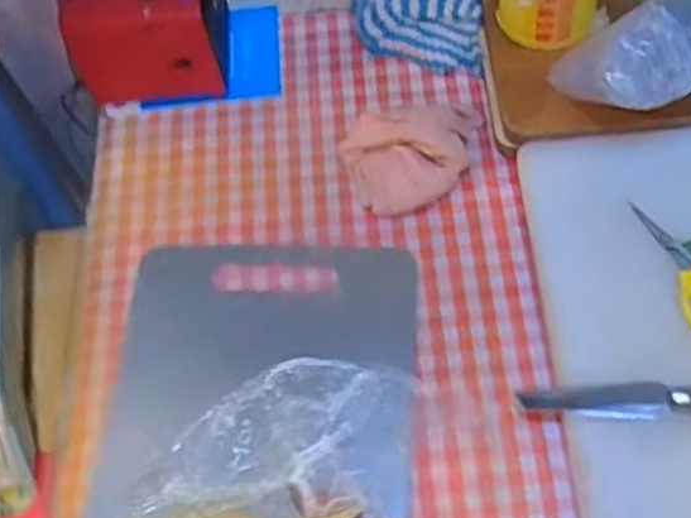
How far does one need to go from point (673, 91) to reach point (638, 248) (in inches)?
5.14

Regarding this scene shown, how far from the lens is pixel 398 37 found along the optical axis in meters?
0.881

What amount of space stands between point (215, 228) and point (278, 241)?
6.0cm

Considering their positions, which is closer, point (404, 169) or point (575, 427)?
point (575, 427)

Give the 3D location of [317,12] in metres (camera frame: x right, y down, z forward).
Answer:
(-0.028, -0.255, 0.927)

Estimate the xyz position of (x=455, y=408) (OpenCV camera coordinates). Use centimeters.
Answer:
(8.4, 11.5, 68.4)

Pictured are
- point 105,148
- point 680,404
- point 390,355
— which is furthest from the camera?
point 105,148

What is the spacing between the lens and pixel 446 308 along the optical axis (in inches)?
28.85

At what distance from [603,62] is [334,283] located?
0.285 metres

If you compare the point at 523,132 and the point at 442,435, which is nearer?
the point at 442,435

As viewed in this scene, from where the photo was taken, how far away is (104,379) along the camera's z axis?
28.69 inches

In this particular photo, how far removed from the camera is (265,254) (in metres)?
0.777

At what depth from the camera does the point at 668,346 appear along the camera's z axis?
0.713m

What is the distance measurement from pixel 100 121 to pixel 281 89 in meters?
0.178

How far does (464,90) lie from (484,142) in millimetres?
60

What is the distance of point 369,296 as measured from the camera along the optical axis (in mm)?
746

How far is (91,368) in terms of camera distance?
2.415 ft

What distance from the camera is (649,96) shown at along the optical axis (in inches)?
27.93

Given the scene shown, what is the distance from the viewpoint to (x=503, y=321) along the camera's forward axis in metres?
0.719

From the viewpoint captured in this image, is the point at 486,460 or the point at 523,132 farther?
the point at 523,132

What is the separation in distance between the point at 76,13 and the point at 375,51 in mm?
278

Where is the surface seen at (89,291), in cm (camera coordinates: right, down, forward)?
(-21.9, 2.7, 78.1)

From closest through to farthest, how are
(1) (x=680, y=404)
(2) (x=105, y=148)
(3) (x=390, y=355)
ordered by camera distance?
(1) (x=680, y=404) → (3) (x=390, y=355) → (2) (x=105, y=148)
